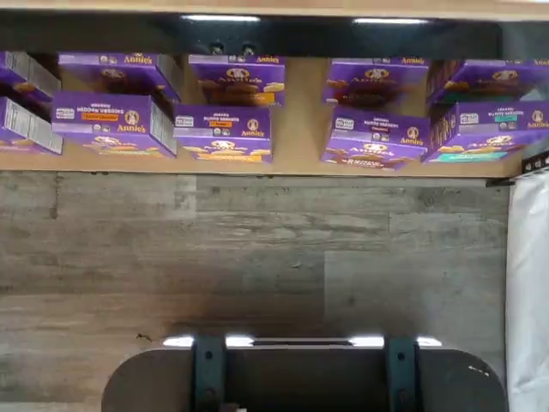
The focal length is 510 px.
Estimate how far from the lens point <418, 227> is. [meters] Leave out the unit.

0.983

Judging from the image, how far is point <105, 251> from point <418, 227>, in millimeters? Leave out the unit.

594

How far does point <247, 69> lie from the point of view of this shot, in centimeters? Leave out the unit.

73.7

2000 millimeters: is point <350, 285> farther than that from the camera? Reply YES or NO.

NO

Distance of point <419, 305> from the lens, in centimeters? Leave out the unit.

97.7

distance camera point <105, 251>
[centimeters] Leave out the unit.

98.0

